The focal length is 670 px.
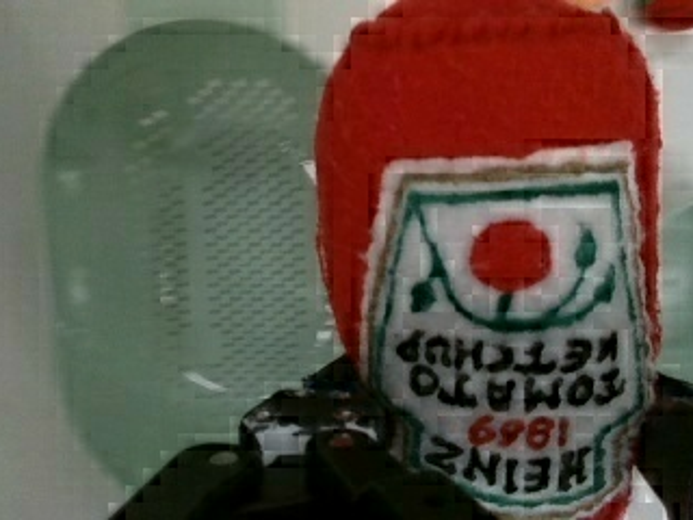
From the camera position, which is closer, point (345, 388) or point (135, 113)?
point (345, 388)

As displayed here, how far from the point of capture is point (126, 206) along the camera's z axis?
0.359 meters

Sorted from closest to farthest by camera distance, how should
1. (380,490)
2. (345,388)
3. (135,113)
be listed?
(380,490)
(345,388)
(135,113)

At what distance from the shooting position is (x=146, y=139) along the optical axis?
1.166ft

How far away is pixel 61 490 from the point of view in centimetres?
36.6

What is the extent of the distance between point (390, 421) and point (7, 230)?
314mm

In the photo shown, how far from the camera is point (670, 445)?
130 mm

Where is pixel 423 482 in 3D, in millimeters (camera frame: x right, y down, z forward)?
(10, 29, 89)

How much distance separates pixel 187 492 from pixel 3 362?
0.322 meters

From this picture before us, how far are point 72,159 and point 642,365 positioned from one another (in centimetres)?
31.7

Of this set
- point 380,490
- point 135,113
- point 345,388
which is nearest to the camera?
point 380,490

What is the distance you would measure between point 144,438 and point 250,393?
0.204 feet

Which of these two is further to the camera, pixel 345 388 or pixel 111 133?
pixel 111 133

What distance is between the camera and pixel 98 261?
362 millimetres

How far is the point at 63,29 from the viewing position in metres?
0.359

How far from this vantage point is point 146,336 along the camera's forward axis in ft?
1.196

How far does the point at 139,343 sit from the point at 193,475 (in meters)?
0.280

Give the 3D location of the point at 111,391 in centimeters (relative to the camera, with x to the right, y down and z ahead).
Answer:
(-12.8, 7.1, 36.6)

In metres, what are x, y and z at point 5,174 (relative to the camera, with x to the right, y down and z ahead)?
(-0.185, -0.046, 0.365)

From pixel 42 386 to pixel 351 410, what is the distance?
0.988 ft

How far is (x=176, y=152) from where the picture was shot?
0.357 metres

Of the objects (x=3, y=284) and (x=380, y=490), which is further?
(x=3, y=284)

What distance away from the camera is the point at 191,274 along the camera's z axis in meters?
0.363
